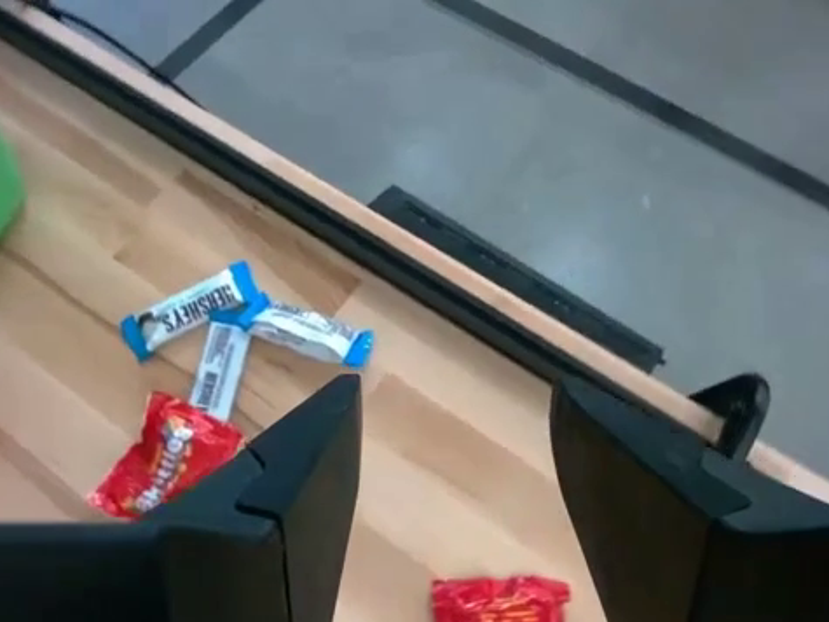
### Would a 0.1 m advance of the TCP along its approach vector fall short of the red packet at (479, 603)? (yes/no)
yes

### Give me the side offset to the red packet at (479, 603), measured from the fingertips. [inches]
right: 1.0

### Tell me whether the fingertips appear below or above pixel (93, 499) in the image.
above

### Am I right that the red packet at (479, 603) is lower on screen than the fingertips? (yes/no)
yes

